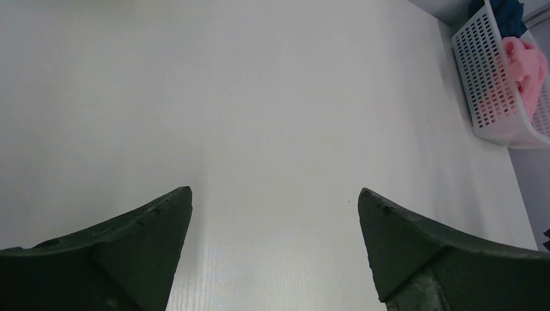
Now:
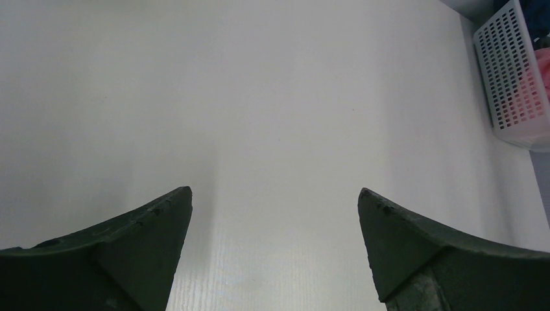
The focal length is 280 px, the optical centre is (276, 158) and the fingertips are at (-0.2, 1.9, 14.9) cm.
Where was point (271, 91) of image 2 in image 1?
[258, 93]
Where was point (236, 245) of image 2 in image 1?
[228, 244]
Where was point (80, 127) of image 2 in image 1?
[64, 133]
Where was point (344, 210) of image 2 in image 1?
[335, 209]
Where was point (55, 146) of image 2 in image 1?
[40, 151]
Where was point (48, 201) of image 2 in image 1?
[35, 205]
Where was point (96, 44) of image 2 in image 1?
[84, 49]
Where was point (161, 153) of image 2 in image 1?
[146, 157]
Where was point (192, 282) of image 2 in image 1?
[185, 281]
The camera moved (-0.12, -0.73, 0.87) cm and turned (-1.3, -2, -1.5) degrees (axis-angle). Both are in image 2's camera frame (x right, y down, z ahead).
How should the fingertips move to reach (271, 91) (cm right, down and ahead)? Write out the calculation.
Match in image 1: (258, 93)
Lens distortion: small
Without the rotation = (258, 93) rotated by (1.3, 2, 1.5) degrees = (270, 86)
Shift in y = 86 - 91 = -5 px, too small to triangulate
Estimated depth ~ 34.5 cm
Right of the camera = (x - centre x) * depth / focal length = (271 - 276) * 34.5 / 280 = -0.6 cm
Down from the camera = (y - centre y) * depth / focal length = (91 - 158) * 34.5 / 280 = -8.3 cm
Offset = (right, down, depth) - fingertips = (-0.6, -8.3, 34.5) - (-0.2, 1.9, 14.9) = (-0.4, -10.2, 19.6) cm
Would closing now pinch that exact spot? no
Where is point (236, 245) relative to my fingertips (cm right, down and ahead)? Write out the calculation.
Match in image 1: (228, 244)
Lens distortion: small
Without the rotation = (228, 244) rotated by (1.3, 2, 1.5) degrees = (236, 236)
Shift in y = 236 - 245 = -9 px, too small to triangulate
Estimated depth ~ 27.7 cm
Right of the camera = (x - centre x) * depth / focal length = (236 - 276) * 27.7 / 280 = -4.0 cm
Down from the camera = (y - centre y) * depth / focal length = (245 - 158) * 27.7 / 280 = 8.6 cm
Offset = (right, down, depth) - fingertips = (-4.0, 8.6, 27.7) - (-0.2, 1.9, 14.9) = (-3.8, 6.7, 12.8) cm
Would closing now pinch that exact spot? no
